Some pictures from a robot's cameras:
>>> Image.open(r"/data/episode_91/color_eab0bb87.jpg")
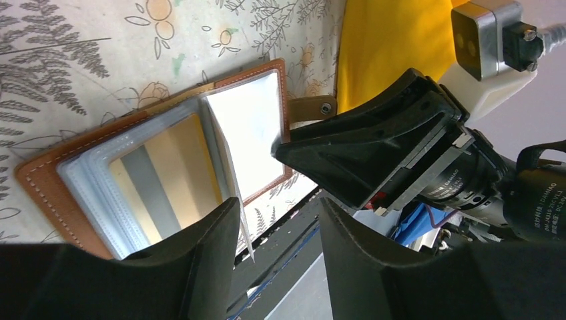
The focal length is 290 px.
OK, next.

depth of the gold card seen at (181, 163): 6.6 inches
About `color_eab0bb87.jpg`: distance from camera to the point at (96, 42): 4.7 inches
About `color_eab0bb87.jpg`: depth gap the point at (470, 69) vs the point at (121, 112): 2.1 inches
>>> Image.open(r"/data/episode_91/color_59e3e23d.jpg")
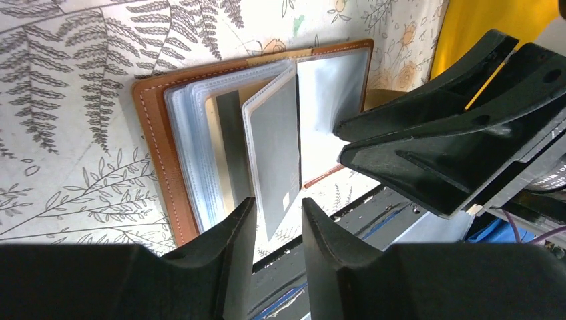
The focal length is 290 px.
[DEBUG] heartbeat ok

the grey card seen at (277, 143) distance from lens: 6.9 inches
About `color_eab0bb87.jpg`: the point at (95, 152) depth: 5.1 inches
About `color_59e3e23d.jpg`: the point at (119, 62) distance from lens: 4.5 inches
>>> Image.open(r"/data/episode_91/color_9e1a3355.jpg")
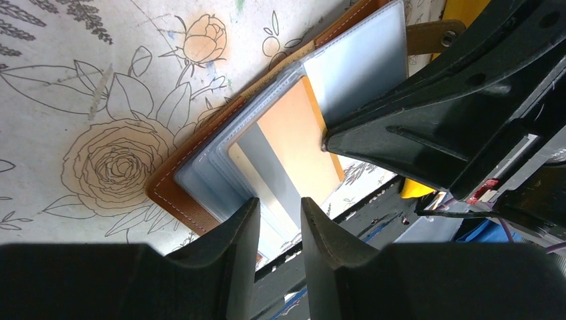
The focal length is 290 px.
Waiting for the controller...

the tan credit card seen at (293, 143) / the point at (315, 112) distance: 0.8 inches
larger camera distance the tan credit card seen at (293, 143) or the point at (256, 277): the point at (256, 277)
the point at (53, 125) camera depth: 3.5 inches
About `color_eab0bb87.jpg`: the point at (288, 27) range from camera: 8.3 inches
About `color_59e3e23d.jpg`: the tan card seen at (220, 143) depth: 6.0 inches
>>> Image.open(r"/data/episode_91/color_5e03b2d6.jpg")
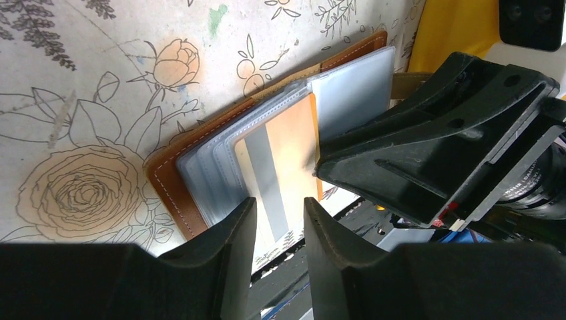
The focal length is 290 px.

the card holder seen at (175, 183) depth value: 4.8 inches
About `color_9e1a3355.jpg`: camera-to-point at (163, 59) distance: 4.0 inches
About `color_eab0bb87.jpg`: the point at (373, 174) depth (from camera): 8.3 inches
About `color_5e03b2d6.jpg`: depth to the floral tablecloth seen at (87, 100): 3.6 inches
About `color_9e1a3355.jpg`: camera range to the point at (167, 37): 3.9 inches
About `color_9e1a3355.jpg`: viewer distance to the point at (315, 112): 6.0 inches
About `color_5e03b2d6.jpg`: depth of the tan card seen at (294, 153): 6.2 inches
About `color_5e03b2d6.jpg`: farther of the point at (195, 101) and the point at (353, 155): the point at (353, 155)
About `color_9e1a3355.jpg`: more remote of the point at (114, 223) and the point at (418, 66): the point at (418, 66)
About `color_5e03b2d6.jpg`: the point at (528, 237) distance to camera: 9.5 inches
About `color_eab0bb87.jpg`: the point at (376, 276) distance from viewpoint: 2.3 inches
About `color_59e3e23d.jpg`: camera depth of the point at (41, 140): 4.3 inches
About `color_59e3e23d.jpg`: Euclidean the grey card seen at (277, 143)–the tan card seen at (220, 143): 1.5 inches
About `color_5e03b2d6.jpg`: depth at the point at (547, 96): 5.7 inches
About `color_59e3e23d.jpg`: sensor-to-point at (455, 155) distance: 6.8 inches
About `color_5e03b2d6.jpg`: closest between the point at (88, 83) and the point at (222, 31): the point at (88, 83)
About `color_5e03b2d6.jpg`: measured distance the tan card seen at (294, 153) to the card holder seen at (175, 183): 2.5 inches
